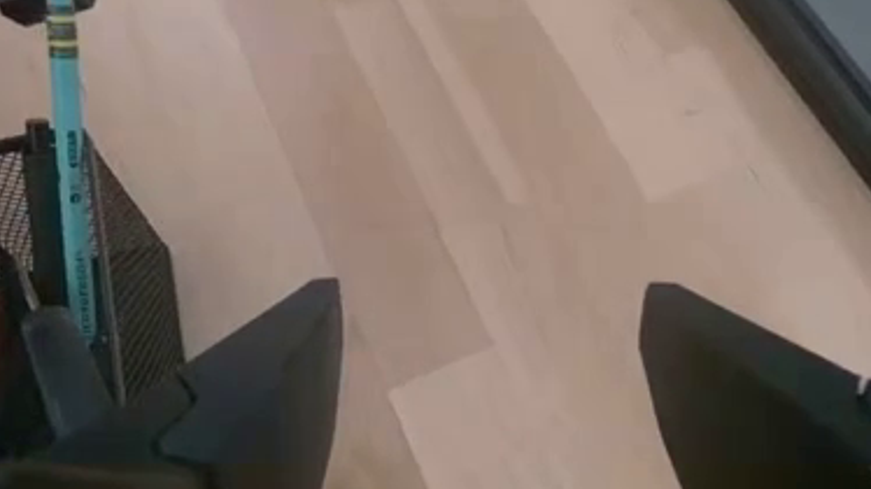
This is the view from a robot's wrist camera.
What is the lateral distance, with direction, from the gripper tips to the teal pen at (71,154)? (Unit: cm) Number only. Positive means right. -11.3
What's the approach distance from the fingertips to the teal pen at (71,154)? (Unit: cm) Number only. 11.6
